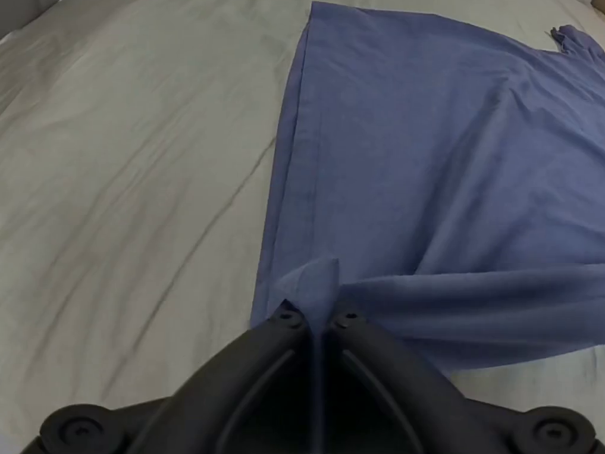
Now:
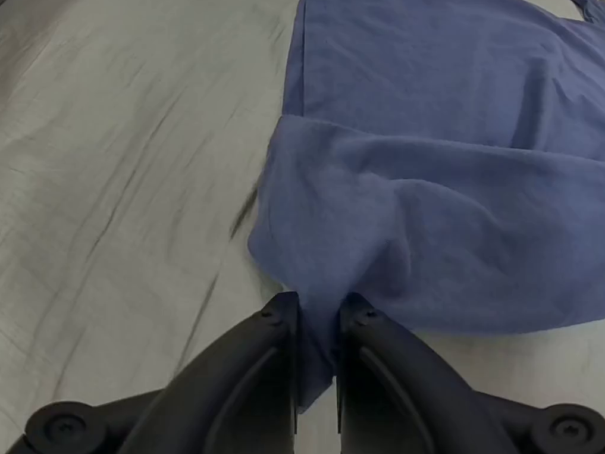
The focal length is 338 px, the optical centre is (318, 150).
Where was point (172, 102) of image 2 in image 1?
[193, 102]
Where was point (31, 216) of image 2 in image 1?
[64, 177]
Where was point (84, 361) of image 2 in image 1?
[92, 288]
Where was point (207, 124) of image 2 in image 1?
[219, 120]
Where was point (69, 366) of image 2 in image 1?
[78, 292]
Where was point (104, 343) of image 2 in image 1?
[114, 274]
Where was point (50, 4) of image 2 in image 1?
[87, 20]
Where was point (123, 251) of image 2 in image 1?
[141, 205]
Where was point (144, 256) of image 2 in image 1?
[158, 210]
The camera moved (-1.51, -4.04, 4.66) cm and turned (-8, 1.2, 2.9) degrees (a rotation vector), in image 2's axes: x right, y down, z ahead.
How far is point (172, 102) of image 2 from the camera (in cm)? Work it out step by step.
Same point in image 1: (193, 102)
Lens distortion: too large to triangulate
Depth by eye ≈ 22.4 cm
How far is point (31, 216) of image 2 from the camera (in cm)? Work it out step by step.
Same point in image 1: (64, 177)
Lens distortion: too large to triangulate
Depth by eye ≈ 16.1 cm
